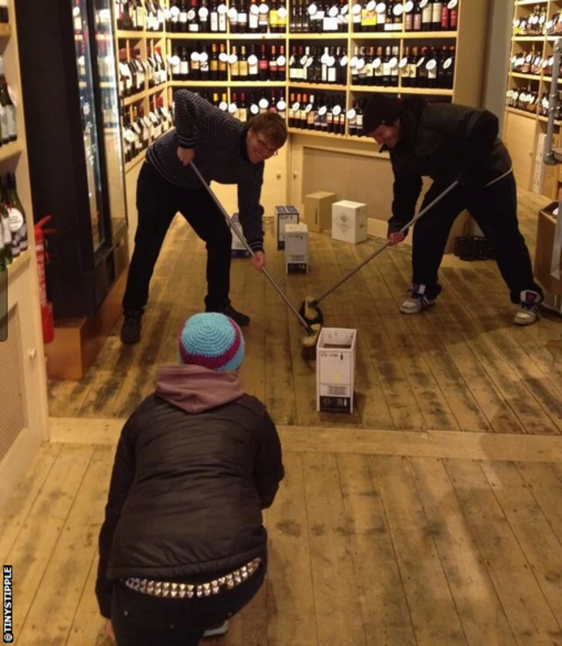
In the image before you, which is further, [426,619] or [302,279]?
[302,279]

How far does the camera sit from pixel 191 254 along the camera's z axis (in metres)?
6.54

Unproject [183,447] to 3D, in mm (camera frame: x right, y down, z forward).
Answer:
(-209, 269, 1692)

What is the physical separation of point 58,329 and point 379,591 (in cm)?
217

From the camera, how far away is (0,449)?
2.85 m

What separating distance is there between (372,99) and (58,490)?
269 centimetres

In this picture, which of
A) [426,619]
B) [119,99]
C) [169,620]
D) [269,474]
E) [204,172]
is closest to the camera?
[169,620]

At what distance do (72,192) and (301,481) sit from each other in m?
1.76

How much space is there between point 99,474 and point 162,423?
1449mm

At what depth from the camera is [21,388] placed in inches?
120

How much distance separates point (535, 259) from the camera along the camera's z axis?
18.5ft

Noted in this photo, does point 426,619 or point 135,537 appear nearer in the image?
point 135,537

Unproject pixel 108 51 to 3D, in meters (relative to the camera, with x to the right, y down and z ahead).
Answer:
(-1.04, -1.64, 4.74)

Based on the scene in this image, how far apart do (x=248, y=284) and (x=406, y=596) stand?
353cm

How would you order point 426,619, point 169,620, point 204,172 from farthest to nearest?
1. point 204,172
2. point 426,619
3. point 169,620

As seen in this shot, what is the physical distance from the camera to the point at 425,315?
5.02 meters

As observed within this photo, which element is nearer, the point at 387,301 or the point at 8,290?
the point at 8,290

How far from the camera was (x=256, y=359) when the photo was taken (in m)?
4.27

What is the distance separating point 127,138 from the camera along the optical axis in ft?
18.6

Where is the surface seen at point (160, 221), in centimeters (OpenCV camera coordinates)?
(-68, -58, 443)

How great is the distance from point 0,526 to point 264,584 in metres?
0.97

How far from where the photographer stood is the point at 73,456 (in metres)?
3.21

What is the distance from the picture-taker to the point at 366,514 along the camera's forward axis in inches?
112
